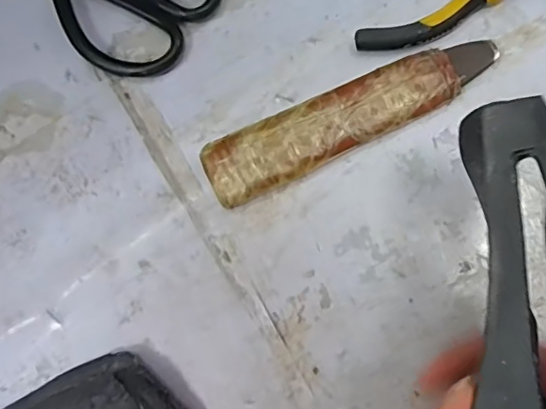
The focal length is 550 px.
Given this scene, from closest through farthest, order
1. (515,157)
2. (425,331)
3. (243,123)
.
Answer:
(515,157)
(425,331)
(243,123)

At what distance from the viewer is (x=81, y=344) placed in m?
0.343

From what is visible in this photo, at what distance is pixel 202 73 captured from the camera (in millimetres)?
358

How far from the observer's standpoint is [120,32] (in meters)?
0.367

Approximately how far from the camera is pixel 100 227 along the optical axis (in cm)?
35.1

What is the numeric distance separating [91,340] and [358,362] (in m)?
0.154

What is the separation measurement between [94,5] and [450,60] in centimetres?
23.3

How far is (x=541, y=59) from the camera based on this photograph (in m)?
0.325

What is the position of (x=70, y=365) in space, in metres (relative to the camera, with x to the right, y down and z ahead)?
(-0.113, 0.091, 0.341)

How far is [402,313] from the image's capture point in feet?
1.048

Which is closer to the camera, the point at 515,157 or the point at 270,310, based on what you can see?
the point at 515,157

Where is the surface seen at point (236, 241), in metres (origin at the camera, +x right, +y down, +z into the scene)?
(-0.020, 0.022, 0.339)

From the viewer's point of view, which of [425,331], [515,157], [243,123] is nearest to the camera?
[515,157]

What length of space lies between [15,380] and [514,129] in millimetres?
304

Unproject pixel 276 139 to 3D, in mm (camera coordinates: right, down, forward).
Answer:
(3, -39, 326)

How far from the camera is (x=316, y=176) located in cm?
33.5

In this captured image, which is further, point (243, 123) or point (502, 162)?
point (243, 123)

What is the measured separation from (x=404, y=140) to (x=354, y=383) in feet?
0.480

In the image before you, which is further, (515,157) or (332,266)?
(332,266)

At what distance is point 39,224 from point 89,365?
0.299ft

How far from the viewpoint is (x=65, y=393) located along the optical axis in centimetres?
32.0

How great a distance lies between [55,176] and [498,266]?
0.271m

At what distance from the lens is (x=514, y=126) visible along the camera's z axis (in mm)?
215
